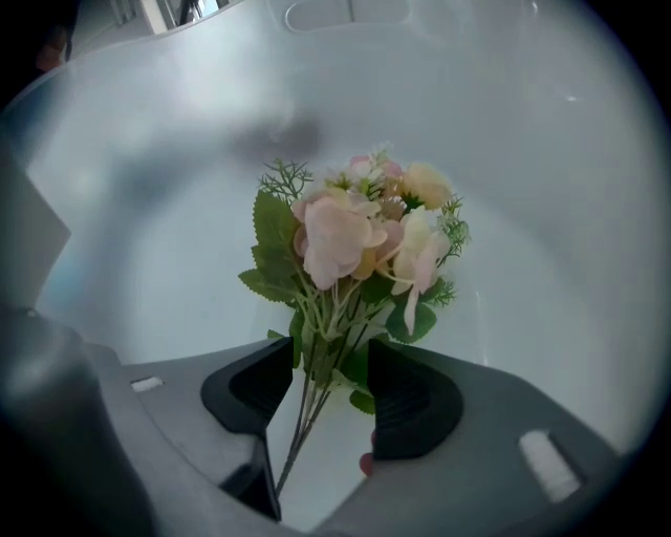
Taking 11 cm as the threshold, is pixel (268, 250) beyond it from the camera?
No.
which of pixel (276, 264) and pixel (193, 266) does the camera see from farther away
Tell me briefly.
When pixel (276, 264) and pixel (193, 266) are compared by camera distance, the farther is pixel (193, 266).
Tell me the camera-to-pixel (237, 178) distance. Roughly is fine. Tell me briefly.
In this image, the depth of pixel (237, 178) is roughly 23 cm.
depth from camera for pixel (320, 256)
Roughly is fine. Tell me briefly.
From where the picture was taken, pixel (320, 256) is about 7 cm away.
